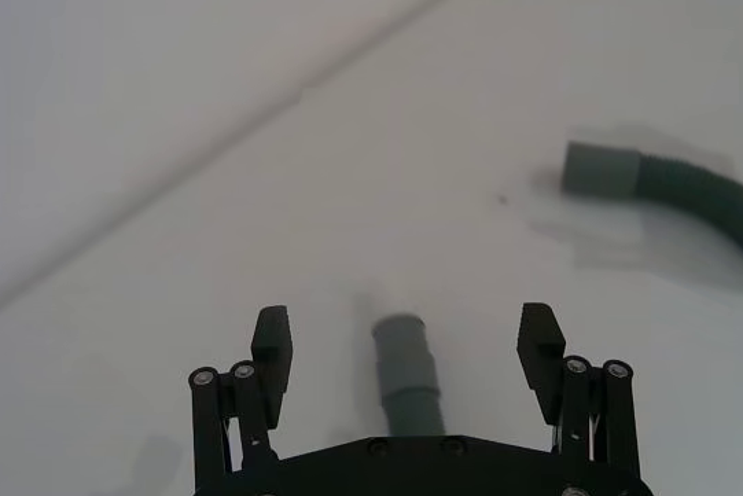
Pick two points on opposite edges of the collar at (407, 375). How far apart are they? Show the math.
True span ≈ 2.8 cm
Edges: (378, 379), (435, 372)
Span in the image = √((435 − 378)² + (379 − 372)²) = 57 px
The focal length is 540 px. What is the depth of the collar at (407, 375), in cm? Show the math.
Distance from the camera = focal length × true span ÷ span in the image = 540 × 2.8 ÷ 57 = 26.5 cm
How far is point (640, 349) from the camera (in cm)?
26.2
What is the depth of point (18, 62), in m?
0.272
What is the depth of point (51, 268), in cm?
32.1
